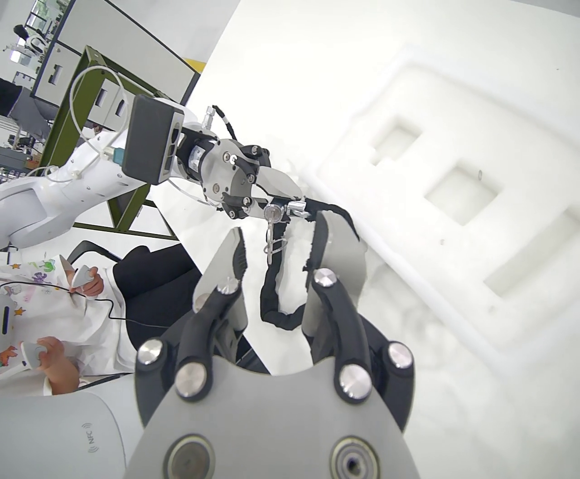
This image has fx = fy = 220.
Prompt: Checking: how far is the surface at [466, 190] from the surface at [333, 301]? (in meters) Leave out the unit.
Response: 0.226

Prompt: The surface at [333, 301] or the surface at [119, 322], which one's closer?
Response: surface at [333, 301]

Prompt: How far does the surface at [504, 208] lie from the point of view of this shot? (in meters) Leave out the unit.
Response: 0.189

